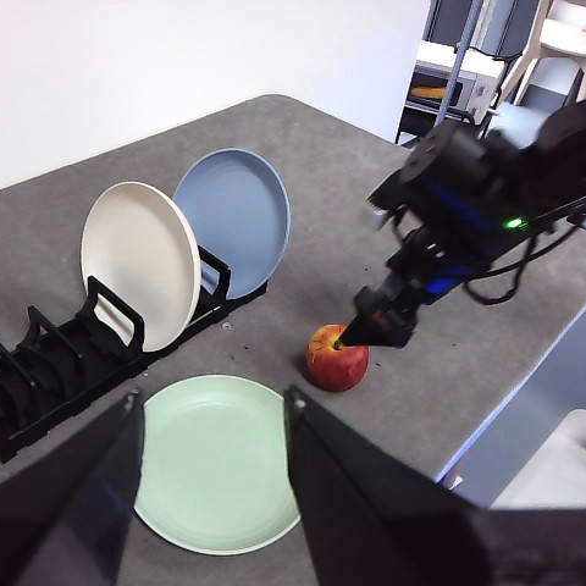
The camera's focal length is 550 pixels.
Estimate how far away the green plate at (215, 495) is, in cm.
60.3
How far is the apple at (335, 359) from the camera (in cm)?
61.7
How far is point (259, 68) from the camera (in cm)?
119.9
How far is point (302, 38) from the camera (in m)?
1.231
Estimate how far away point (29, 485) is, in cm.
8.7
